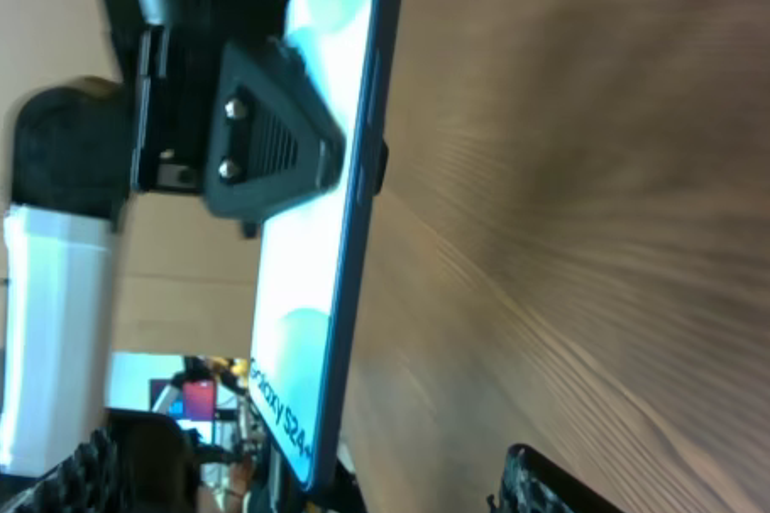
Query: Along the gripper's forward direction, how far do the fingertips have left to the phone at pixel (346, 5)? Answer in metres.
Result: 0.093 metres.
